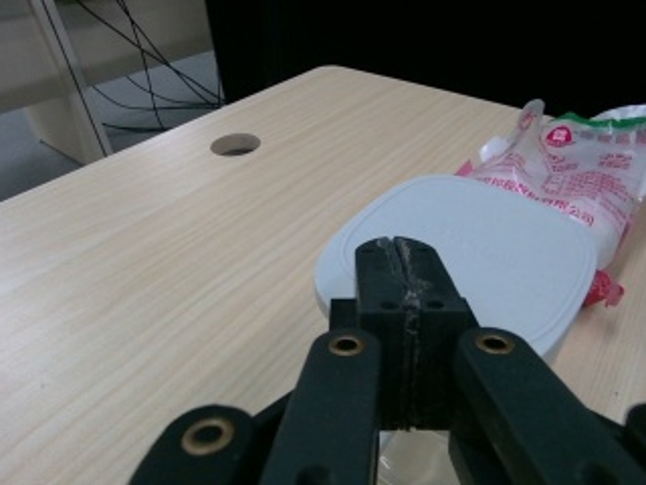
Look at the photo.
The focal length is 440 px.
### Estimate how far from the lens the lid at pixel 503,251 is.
Measured from the camera, the lid at pixel 503,251 is 5.4 inches away.

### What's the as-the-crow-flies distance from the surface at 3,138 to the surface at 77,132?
The actual distance between the surface at 3,138 and the surface at 77,132 is close to 26.8 inches.

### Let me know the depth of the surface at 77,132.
The surface at 77,132 sits 65.1 inches from the camera.

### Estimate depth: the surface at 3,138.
The distance from the camera to the surface at 3,138 comes out to 81.1 inches.

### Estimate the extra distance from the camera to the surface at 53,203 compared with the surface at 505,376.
The difference in camera distance, the surface at 53,203 minus the surface at 505,376, is 12.4 inches.

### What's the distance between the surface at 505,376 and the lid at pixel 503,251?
The lid at pixel 503,251 lies at a distance from the surface at 505,376 of about 3.3 inches.

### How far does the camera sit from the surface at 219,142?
The surface at 219,142 lies at roughly 18.0 inches from the camera.

